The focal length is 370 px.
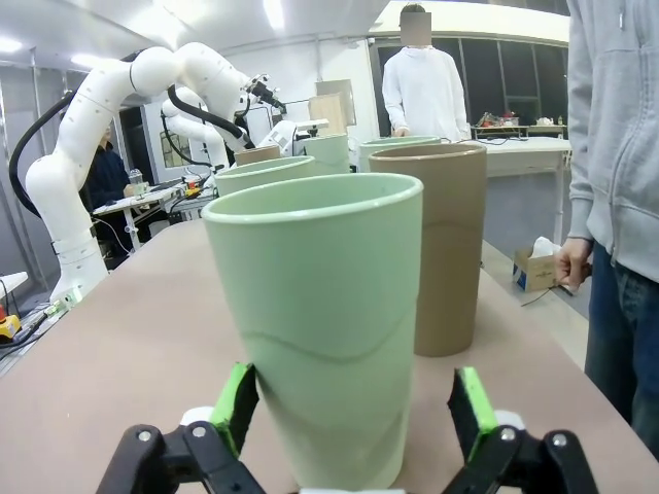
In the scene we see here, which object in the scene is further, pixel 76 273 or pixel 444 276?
pixel 76 273

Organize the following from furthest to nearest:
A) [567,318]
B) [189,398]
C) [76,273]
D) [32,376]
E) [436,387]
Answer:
[567,318] > [76,273] > [32,376] > [189,398] > [436,387]

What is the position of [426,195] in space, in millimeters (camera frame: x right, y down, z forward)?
(64, -41, 228)

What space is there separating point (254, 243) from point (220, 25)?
17.431 ft

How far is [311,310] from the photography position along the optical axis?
0.100m

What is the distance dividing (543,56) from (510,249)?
206.33 inches

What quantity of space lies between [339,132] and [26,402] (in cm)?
226.1

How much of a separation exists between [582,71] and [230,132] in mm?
795

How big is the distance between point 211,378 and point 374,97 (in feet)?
20.266

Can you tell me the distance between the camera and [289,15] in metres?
4.290

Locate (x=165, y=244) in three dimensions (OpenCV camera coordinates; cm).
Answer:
(-35.7, -3.3, 76.0)

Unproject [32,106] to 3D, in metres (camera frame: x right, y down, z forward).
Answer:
(-3.395, -1.764, 2.988)

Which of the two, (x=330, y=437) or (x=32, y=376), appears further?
(x=32, y=376)

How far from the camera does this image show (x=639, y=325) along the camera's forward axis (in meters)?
0.351

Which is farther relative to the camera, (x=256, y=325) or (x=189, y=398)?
(x=189, y=398)

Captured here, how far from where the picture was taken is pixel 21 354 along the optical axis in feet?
2.040

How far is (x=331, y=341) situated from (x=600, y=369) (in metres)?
0.642

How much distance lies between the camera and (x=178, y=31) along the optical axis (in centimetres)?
379.4

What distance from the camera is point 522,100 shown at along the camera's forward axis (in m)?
5.762

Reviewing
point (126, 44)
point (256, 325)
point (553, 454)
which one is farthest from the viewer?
point (126, 44)

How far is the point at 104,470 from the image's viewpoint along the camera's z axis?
0.660ft

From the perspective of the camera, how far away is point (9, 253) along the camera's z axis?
2872 millimetres

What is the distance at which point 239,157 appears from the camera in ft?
2.124
